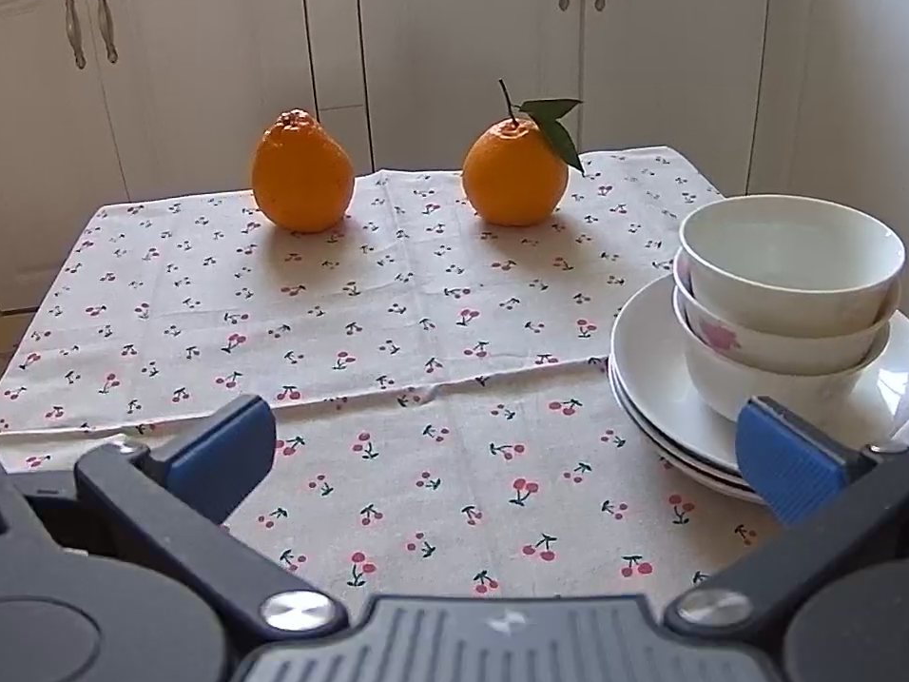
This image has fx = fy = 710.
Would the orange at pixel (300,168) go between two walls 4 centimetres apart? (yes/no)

No.

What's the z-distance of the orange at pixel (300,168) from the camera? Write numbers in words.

Fifty-two centimetres.

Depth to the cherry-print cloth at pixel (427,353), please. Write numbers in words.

Forty-two centimetres.

